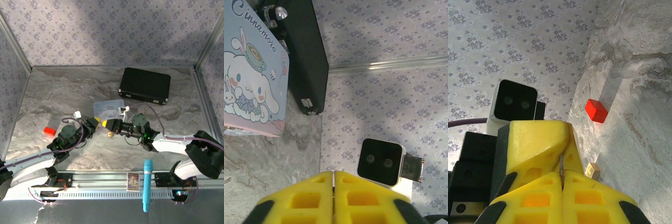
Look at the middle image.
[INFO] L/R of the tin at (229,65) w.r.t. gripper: Left
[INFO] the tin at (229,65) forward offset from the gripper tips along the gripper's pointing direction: 9.4 cm
